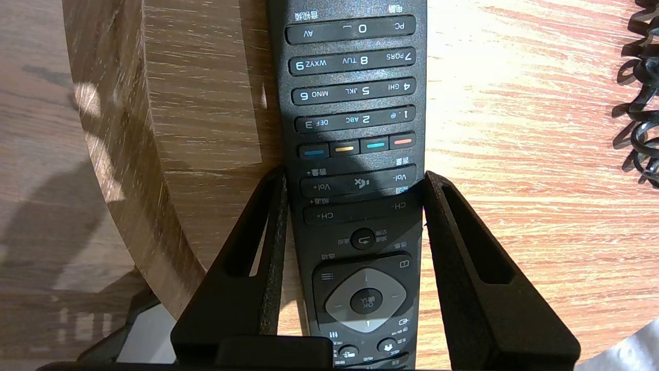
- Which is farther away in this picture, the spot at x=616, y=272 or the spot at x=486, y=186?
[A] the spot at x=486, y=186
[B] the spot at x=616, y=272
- B
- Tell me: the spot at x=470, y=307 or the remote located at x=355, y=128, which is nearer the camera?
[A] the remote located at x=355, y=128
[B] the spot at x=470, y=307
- B
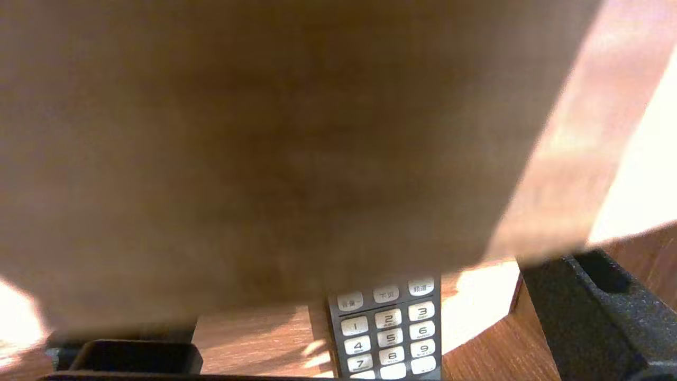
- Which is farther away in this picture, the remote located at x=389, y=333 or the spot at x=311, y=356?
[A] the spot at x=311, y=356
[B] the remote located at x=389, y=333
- A
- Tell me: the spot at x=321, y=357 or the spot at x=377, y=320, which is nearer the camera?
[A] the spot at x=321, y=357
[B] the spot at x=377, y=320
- B
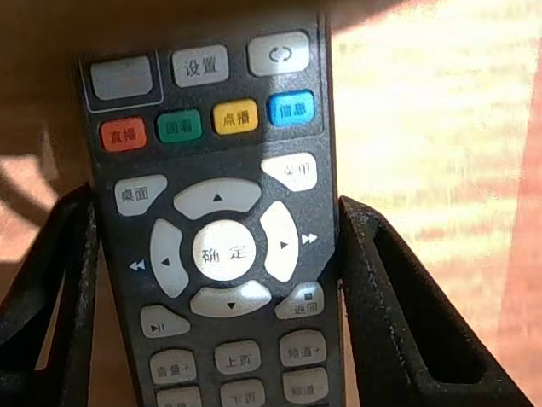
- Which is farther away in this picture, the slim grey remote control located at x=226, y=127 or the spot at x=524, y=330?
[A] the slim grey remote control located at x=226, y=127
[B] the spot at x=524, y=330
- B
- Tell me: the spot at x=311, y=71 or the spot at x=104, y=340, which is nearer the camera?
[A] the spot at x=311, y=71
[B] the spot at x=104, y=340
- A
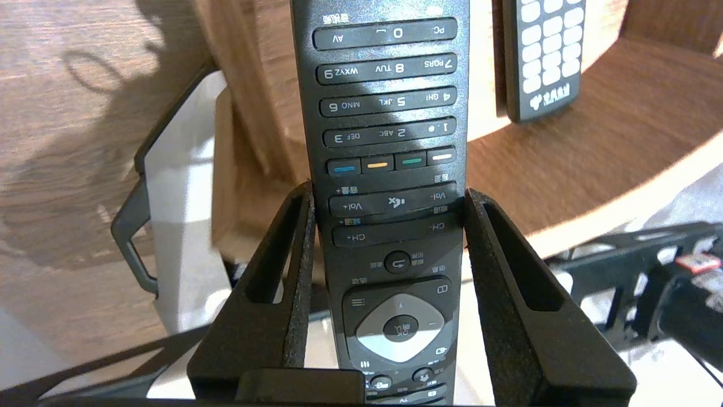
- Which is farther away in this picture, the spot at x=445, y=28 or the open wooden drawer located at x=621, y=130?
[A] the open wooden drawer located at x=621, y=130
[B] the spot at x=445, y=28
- A
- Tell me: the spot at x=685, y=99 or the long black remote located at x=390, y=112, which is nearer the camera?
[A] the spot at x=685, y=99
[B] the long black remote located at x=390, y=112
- B
